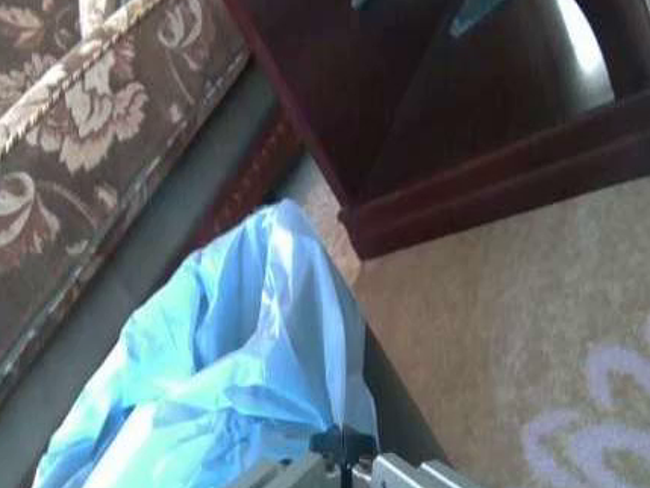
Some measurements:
1. Is the spot at x=506, y=240 at a shallower depth than the spot at x=568, y=456?
no
2. Is the spot at x=567, y=218 at a shallower depth than the spot at x=212, y=109?
yes
3. Is the spot at x=293, y=275 at a shallower depth than the spot at x=437, y=193?
yes
4. Report the depth value at the spot at x=508, y=153.
23.6 inches
